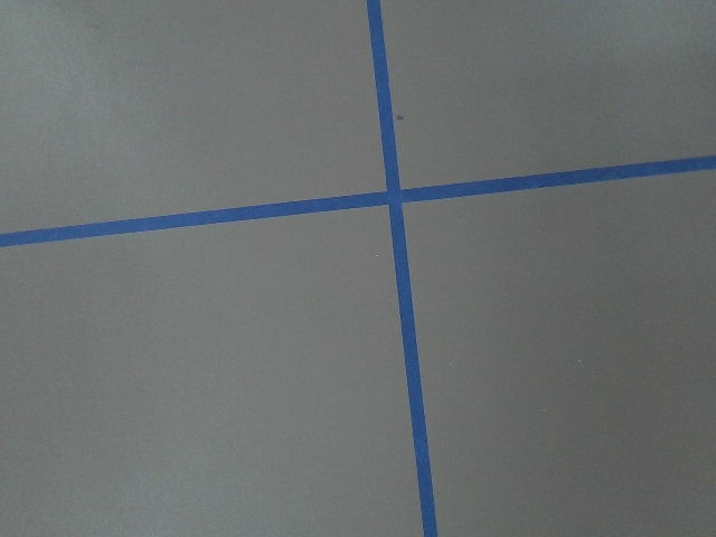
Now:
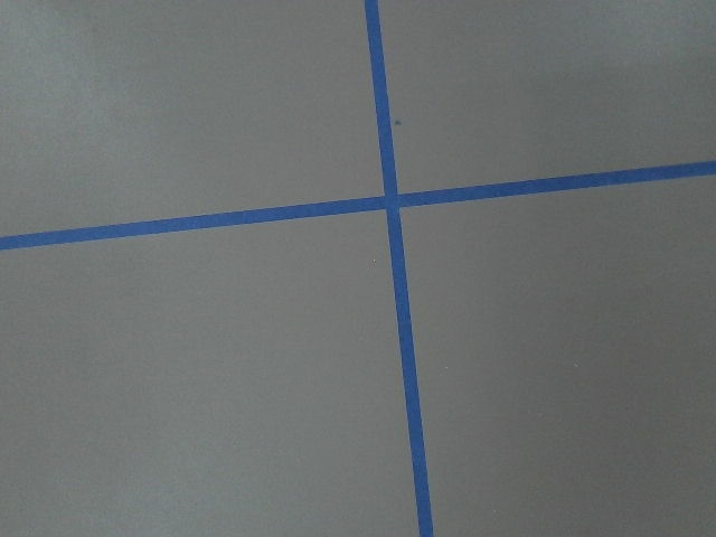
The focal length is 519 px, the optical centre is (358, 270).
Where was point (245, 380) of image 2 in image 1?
[248, 377]
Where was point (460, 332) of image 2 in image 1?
[463, 328]
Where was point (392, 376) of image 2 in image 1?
[395, 372]
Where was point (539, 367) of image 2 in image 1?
[543, 362]
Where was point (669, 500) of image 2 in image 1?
[673, 495]
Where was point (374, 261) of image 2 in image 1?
[376, 256]
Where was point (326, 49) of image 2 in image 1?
[327, 45]
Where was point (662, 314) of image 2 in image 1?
[666, 309]
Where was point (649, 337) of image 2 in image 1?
[652, 331]
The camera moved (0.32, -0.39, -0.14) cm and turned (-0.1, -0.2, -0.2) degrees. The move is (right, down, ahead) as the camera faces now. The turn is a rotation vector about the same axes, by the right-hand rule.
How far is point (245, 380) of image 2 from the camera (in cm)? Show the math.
Match in image 1: (248, 377)
Lens distortion: small
With the camera's turn undone = (248, 377) rotated by (0.1, 0.2, 0.2) degrees = (250, 376)
Disparity in x = 250 − 245 = 5 px, too small to triangulate
Estimated depth ≈ 39.7 cm
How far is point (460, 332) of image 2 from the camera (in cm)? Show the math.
Match in image 1: (463, 328)
Lens distortion: small
With the camera's turn undone = (463, 328) rotated by (0.1, 0.2, 0.2) degrees = (465, 327)
Disparity in x = 465 − 460 = 5 px, too small to triangulate
Estimated depth ≈ 39.2 cm
